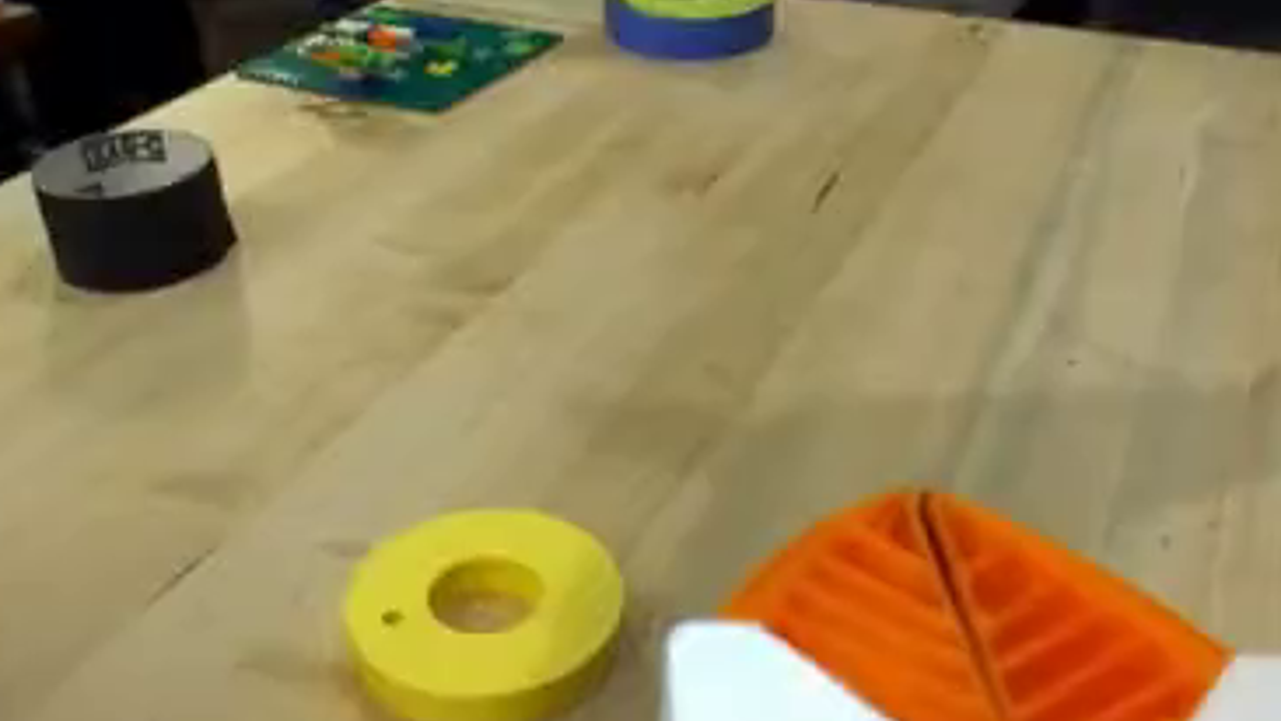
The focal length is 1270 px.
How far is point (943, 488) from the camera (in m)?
0.475
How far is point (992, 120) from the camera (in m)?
0.774
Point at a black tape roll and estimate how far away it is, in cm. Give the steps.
Pixel: (134, 208)
Edges: (49, 232), (218, 186)
Apparent size = sqrt((218 - 49)^2 + (232 - 186)^2) = 175 px
True size ≈ 8.0 cm
Depth = focal length * true size / apparent size = 1270 * 8.0 / 175 = 58.1 cm
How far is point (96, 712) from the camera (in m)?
0.391
